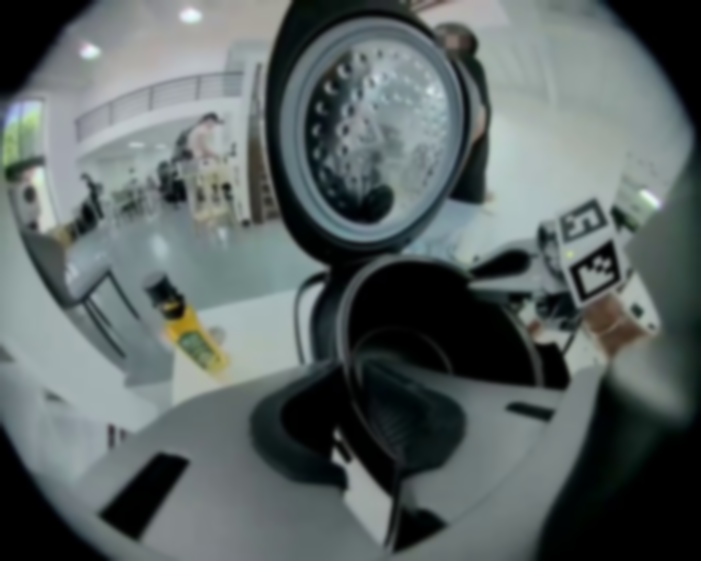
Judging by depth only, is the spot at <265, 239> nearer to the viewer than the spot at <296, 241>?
No
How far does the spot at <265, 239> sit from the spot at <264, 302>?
159.7 cm
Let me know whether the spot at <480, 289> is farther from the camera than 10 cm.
Yes
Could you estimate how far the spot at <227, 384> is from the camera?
22.1 cm
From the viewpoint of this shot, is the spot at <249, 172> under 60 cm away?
No
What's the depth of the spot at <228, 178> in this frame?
150.0 cm
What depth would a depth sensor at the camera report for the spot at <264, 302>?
38.1 cm
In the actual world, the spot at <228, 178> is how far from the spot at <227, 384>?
223.6 cm
